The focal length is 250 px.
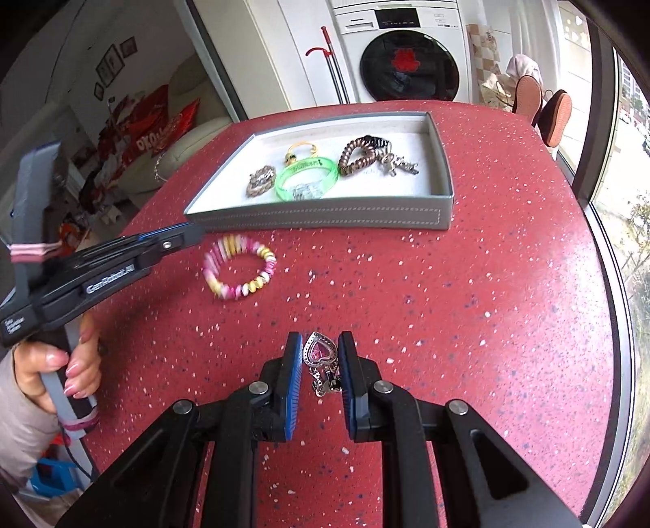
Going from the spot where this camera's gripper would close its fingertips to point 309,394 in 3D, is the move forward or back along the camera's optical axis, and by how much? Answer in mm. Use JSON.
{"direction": "forward", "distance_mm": 21}

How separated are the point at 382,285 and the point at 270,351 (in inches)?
3.76

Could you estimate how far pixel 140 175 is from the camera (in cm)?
119.7

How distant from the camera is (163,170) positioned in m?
1.00

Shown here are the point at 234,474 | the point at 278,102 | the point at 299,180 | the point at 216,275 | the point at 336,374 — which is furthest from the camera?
the point at 278,102

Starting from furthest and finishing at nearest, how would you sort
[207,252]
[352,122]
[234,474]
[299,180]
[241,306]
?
[352,122]
[299,180]
[207,252]
[241,306]
[234,474]

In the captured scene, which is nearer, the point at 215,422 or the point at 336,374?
the point at 215,422

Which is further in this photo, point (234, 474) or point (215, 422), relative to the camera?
point (215, 422)

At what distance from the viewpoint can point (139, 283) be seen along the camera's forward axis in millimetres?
284

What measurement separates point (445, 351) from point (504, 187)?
0.647 ft

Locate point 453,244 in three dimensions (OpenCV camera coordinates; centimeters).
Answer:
(11.1, -2.7, 18.3)

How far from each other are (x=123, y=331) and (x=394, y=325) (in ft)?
1.01

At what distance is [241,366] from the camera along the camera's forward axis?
174mm

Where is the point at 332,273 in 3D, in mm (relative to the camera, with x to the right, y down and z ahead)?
(12, -3, 201)

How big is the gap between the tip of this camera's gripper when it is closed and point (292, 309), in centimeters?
6.7

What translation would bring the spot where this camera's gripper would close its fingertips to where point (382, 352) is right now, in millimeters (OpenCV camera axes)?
(40, 12, 24)

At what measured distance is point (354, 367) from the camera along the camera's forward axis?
86 mm

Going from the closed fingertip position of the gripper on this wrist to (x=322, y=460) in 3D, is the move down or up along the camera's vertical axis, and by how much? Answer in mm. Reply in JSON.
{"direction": "down", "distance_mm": 74}

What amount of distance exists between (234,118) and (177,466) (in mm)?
1484

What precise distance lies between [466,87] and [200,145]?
53.21 inches

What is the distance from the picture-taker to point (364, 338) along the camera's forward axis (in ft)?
0.53

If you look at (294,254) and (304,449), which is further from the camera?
(294,254)

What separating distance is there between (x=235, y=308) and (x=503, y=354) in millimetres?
211

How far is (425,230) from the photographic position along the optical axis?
199 mm

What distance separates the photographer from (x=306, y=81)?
3.547ft

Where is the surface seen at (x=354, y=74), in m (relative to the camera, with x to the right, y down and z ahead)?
(0.187, -1.045, 0.961)

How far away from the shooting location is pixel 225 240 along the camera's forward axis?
261 mm
